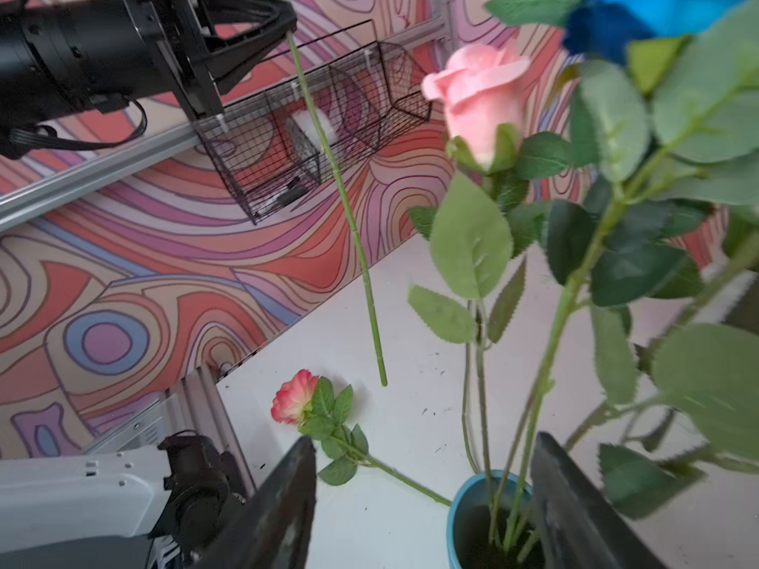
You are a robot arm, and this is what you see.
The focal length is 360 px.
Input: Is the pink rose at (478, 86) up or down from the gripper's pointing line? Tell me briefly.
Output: Move up.
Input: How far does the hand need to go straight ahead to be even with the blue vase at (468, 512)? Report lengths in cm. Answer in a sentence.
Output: Depth-wise, along the approach, the blue vase at (468, 512) lies in front of the fingers by 9 cm.
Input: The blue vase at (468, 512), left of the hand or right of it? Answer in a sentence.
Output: In this image, the blue vase at (468, 512) sits on the gripper's right.
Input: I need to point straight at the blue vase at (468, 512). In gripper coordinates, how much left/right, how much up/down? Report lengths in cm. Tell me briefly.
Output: It's 3 cm to the right and 18 cm down.
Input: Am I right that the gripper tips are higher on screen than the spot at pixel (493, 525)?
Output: Yes.
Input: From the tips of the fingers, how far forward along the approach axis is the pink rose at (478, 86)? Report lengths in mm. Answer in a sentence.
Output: The approach depth from the fingertips to the pink rose at (478, 86) is about 106 mm.
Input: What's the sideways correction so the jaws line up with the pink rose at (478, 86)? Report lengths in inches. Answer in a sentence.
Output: With respect to the gripper tips, the lateral displacement of the pink rose at (478, 86) is 1 in to the right.
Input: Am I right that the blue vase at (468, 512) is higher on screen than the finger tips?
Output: No.
